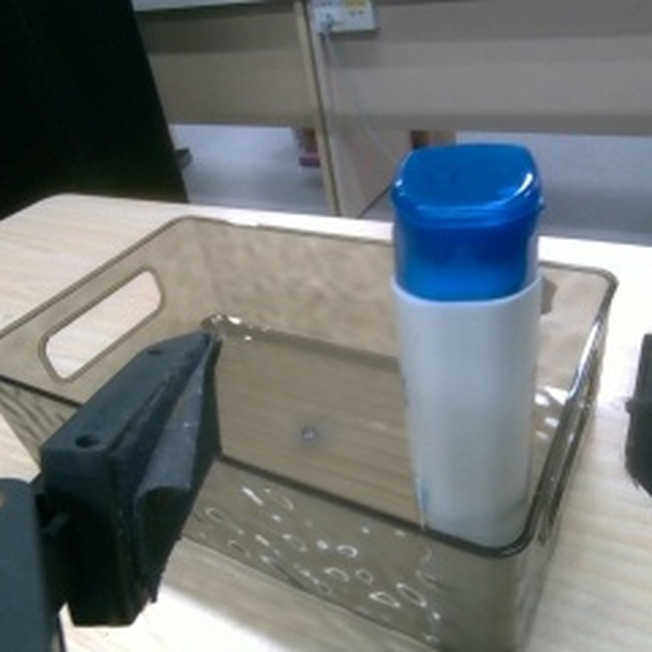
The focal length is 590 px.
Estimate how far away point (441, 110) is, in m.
1.554
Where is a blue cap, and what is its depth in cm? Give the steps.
Pixel: (468, 186)
Opposite edges: (395, 222), (536, 222)
Apparent size = 536 - 395 = 141 px
Real size ~ 2.8 cm
Distance = focal length * real size / apparent size = 590 * 2.8 / 141 = 11.7 cm
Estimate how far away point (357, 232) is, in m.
0.496
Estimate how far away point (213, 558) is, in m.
0.257
